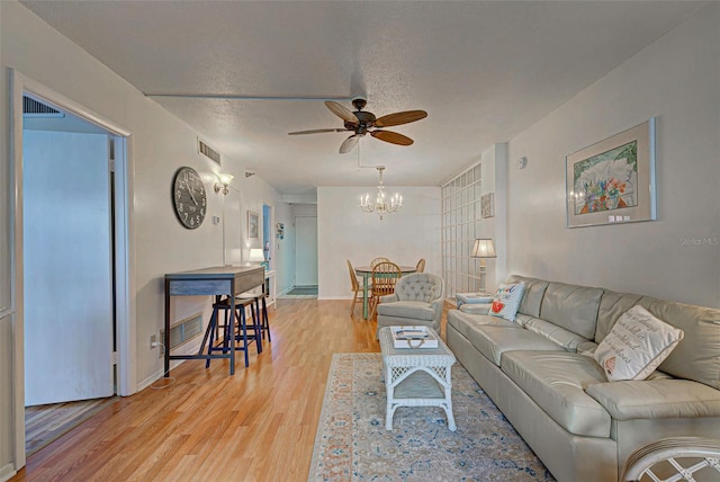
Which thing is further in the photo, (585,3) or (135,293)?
(135,293)

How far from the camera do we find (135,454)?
198cm

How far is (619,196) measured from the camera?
2531 millimetres

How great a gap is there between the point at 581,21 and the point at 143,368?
4.05m

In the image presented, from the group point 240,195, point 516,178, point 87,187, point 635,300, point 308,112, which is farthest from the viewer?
point 240,195

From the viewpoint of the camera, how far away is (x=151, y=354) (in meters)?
3.03

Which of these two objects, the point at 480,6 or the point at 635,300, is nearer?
the point at 480,6

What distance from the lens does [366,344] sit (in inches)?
162

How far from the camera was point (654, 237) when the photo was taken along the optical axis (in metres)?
2.25

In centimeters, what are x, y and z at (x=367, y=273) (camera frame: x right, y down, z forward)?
(12, 52, 548)

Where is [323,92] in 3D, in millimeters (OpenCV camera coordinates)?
(-310, -1254, 2871)

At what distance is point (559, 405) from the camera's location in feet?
5.41

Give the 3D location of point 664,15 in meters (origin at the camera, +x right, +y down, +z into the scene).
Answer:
(1.73, -1.28, 1.93)

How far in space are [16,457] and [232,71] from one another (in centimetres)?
268

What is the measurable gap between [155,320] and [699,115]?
13.9 feet

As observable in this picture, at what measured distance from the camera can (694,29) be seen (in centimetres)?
194

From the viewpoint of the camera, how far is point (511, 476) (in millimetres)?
1744

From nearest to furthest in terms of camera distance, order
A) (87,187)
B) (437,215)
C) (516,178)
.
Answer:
(87,187) → (516,178) → (437,215)

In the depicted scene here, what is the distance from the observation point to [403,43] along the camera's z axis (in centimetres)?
217

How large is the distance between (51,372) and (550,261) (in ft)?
14.8

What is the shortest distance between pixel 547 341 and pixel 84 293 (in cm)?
359

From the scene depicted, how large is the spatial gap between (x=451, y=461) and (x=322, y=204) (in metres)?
6.14

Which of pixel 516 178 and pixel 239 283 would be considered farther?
pixel 516 178
